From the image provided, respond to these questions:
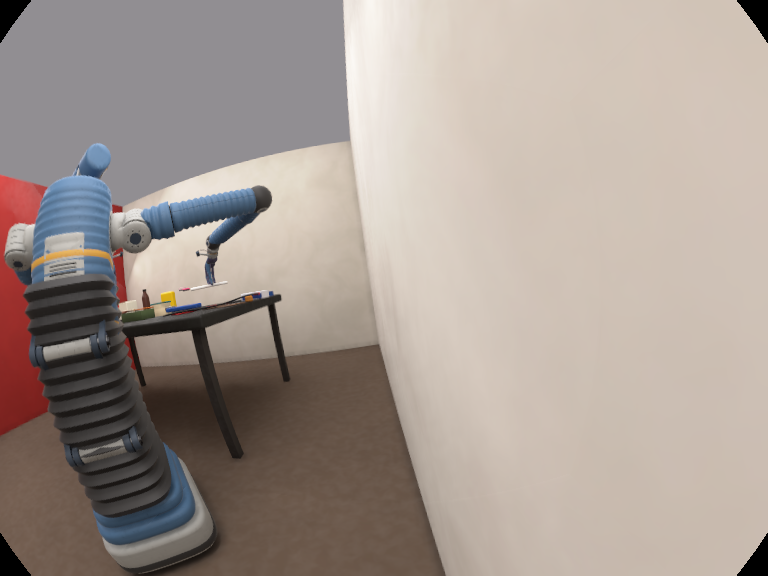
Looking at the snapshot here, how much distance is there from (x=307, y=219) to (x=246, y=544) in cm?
277.4

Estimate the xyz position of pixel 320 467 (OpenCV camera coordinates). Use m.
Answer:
(-0.271, 0.767, 0.978)

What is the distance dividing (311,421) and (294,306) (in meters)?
1.628

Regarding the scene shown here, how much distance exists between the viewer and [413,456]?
85.1cm

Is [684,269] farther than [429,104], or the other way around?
[429,104]

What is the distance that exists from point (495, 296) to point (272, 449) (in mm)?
1389

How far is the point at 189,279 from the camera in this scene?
2.698m

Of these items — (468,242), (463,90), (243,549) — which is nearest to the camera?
(463,90)

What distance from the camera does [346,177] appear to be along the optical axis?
110.19 inches

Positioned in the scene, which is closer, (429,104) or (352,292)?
(429,104)

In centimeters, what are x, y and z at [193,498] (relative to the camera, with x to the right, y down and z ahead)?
(-61.3, 67.8, 54.3)

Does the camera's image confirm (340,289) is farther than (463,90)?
Yes

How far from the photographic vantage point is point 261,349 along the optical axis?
2.818m

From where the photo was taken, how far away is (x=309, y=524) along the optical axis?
2.126ft

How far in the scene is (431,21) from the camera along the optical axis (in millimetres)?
141

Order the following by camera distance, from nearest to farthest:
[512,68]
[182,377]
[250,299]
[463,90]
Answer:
[512,68]
[463,90]
[250,299]
[182,377]

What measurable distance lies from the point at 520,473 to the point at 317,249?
284.6 cm

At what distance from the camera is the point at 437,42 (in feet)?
0.482

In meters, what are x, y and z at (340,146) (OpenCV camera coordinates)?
(-0.488, -1.587, 2.772)

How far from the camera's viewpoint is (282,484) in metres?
0.858

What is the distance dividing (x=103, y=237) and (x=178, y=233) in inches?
108.87

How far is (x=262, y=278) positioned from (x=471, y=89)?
117.56 inches

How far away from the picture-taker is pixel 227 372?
2.409 meters
